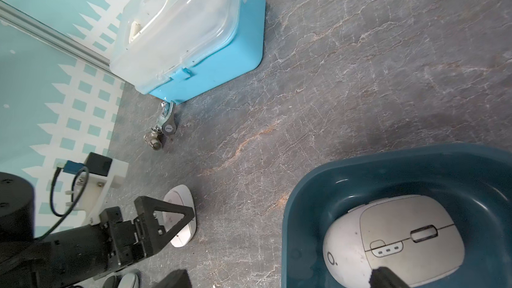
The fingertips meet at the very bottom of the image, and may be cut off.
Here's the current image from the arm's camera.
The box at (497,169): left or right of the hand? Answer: right
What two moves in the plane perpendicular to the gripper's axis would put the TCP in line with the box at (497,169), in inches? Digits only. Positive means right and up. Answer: 4.9, 1.4
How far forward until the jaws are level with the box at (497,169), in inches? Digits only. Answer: 1.7
